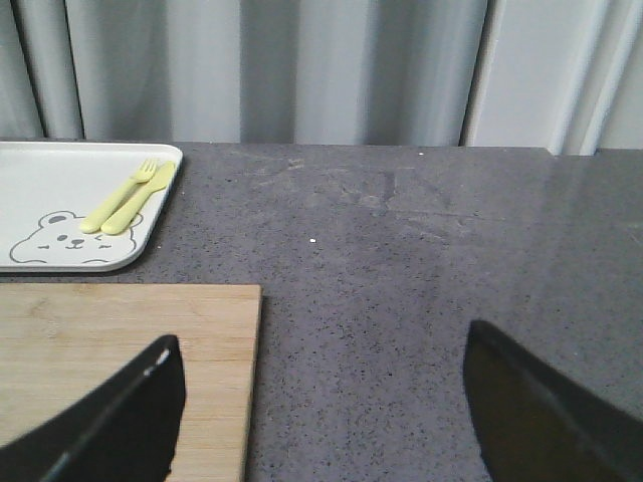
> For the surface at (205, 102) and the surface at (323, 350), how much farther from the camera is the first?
32 cm
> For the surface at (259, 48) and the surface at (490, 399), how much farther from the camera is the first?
56 cm
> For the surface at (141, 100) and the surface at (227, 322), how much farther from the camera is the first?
32 cm
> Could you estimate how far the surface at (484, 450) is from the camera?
11 cm
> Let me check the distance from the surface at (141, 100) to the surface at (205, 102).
9 cm
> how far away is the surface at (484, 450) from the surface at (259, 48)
63 cm
